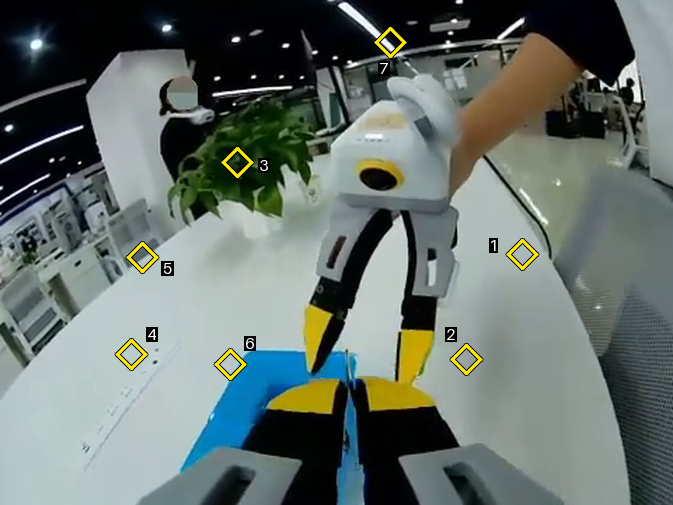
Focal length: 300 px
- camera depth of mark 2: 272 millimetres
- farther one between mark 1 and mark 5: mark 5
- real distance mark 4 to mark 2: 540 millimetres
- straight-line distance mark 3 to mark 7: 5683 millimetres
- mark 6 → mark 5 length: 2371 millimetres
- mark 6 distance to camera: 362 millimetres
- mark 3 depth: 606 millimetres
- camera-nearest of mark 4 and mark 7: mark 4
